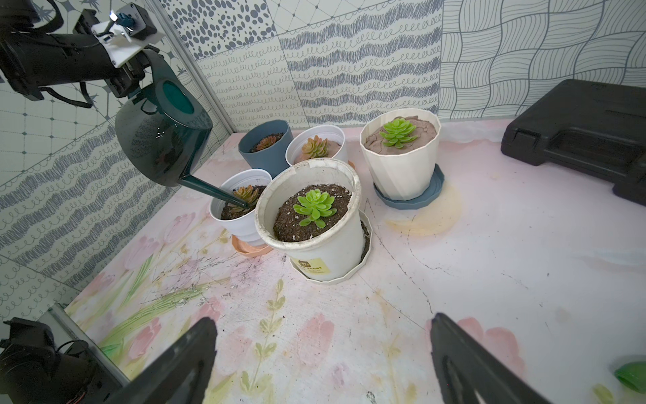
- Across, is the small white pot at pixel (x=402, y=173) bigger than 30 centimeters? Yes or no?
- No.
